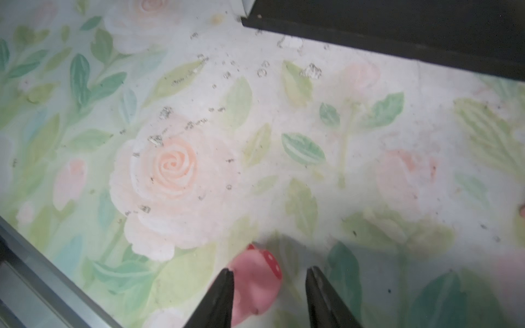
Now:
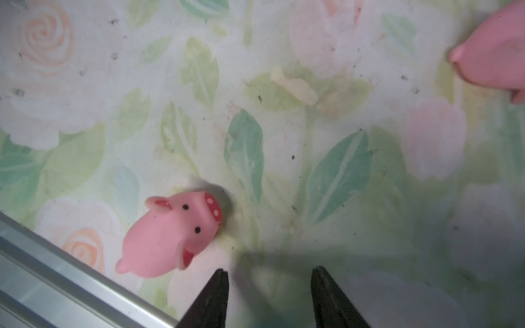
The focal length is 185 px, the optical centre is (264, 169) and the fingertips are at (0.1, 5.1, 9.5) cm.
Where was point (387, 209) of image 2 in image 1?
out of view
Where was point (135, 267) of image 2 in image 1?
out of view
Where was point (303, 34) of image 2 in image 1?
[388, 183]
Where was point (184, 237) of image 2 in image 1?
out of view
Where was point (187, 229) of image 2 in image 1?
out of view
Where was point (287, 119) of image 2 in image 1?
[381, 254]
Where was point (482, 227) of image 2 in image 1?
out of view
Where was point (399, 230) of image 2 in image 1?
out of view
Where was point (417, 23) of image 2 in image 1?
[487, 182]
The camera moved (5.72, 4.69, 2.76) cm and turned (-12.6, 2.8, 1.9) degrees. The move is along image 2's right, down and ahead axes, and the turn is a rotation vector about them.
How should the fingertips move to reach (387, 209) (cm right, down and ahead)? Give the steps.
In image 1: out of view, so can't triangulate
Estimated depth ≈ 9.7 cm
Right of the camera ≈ 6.4 cm
Down from the camera ≈ 1.9 cm
Offset = (right, down, depth) − fingertips = (6.4, 1.9, 9.7) − (0.1, 5.1, 9.5) = (6.3, -3.2, 0.2) cm
Between the fingers? no
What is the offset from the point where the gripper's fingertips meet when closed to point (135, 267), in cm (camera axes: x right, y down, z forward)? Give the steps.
In image 1: out of view, so can't triangulate
Estimated depth ≈ 8.6 cm
Right of the camera ≈ -6.0 cm
Down from the camera ≈ 4.2 cm
Offset = (right, down, depth) − fingertips = (-6.0, 4.2, 8.6) − (0.1, 5.1, 9.5) = (-6.1, -0.9, -0.9) cm
Between the fingers? no
